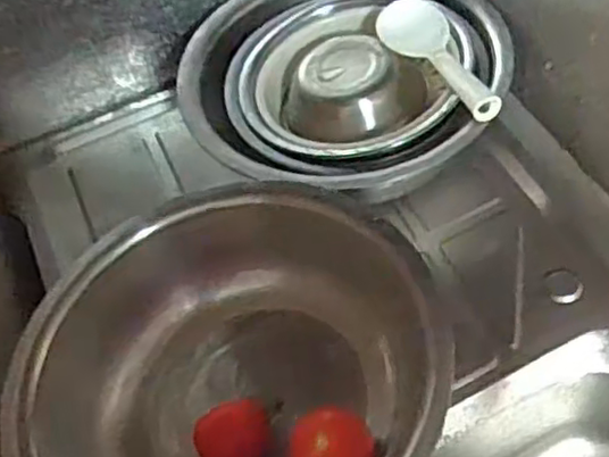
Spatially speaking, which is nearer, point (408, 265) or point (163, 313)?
point (408, 265)

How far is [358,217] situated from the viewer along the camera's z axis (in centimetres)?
63.5

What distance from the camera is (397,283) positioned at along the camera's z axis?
62.0cm

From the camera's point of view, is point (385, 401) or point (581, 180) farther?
point (581, 180)

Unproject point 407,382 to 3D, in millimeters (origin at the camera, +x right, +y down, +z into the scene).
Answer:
(87, 129, 611)

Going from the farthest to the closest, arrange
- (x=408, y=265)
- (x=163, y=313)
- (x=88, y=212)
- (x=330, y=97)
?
1. (x=88, y=212)
2. (x=330, y=97)
3. (x=163, y=313)
4. (x=408, y=265)

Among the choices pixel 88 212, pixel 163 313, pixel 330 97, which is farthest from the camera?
pixel 88 212

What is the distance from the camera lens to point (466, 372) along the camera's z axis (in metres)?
0.67

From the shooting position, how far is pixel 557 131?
761 mm

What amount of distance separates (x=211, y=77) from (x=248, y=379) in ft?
1.01

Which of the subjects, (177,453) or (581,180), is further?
(581,180)

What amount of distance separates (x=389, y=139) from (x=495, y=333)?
0.21 meters

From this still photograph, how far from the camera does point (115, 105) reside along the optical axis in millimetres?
922

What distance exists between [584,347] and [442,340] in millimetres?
160

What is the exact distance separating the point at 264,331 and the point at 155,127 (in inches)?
11.99

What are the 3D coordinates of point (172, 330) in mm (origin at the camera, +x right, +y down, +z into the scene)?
(-114, 90, 682)

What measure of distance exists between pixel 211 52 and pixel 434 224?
29.5cm

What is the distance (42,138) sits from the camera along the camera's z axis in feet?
2.98

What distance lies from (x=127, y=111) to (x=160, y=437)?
0.42 meters

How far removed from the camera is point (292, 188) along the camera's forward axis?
667 millimetres

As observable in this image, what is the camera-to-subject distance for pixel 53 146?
904mm

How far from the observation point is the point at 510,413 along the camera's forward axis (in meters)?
0.63

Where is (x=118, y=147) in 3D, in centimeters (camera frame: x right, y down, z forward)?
(-20.9, -9.4, 89.2)
